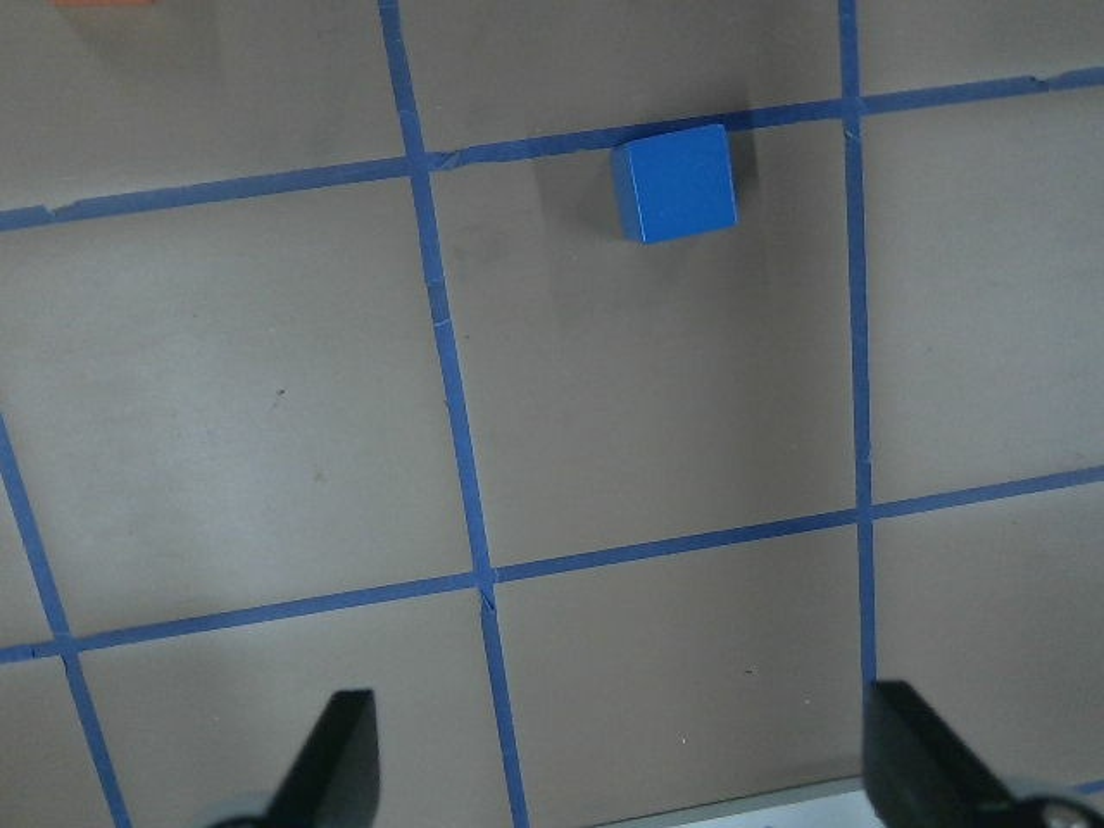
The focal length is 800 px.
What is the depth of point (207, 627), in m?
0.472
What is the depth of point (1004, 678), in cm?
54.4
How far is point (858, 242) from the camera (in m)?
0.457
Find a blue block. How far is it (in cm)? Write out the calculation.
Position in the image: (673, 180)
Endpoints: (665, 135), (685, 235)
Apparent size = √((685 - 665)² + (235 - 135)²) = 102 px
Physical size ≈ 4.9 cm
Distance = focal length × physical size / apparent size = 800 × 4.9 / 102 = 38.4 cm
